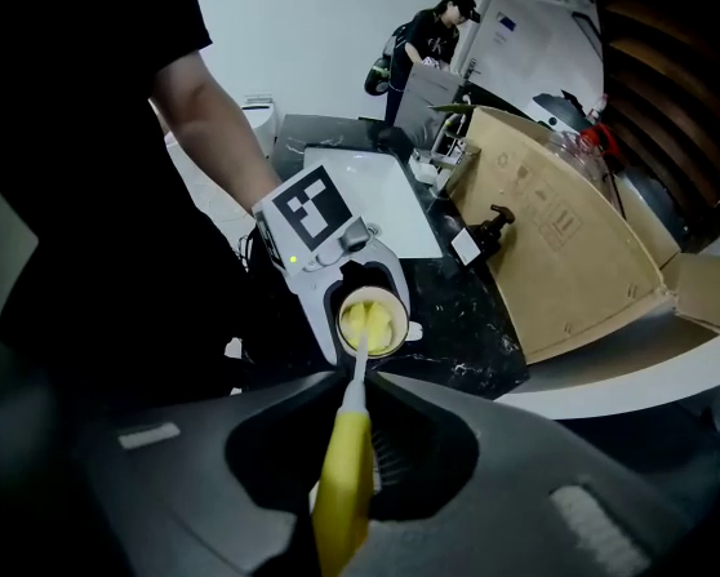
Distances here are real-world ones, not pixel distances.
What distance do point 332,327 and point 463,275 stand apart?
0.313 metres

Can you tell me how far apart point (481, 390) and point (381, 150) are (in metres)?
0.702

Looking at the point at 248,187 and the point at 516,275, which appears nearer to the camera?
the point at 248,187

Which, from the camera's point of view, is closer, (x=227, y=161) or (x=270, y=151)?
(x=227, y=161)

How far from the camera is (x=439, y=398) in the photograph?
69 millimetres

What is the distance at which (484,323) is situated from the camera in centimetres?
33.6

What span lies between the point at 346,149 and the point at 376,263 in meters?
0.520

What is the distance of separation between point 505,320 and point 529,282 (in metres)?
0.096

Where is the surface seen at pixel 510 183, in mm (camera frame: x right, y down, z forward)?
(290, -196, 289)

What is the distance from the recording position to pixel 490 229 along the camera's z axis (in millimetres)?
321

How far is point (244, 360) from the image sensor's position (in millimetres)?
232

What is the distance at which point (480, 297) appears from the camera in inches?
14.20

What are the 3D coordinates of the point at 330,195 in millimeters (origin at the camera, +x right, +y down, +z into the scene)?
(-24, -76, 148)

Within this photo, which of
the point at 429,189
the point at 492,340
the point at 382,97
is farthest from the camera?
the point at 382,97

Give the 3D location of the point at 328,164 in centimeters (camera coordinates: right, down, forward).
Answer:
(-2.6, -10.0, 13.9)

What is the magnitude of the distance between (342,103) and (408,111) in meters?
1.445

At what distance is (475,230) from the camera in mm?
349

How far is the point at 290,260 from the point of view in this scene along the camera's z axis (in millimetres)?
144

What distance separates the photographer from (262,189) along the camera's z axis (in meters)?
0.209

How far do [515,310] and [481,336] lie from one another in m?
0.105

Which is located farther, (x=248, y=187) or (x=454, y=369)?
(x=454, y=369)

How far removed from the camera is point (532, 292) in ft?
0.955

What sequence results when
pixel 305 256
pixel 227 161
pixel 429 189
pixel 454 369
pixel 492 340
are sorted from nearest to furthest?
1. pixel 305 256
2. pixel 227 161
3. pixel 454 369
4. pixel 492 340
5. pixel 429 189
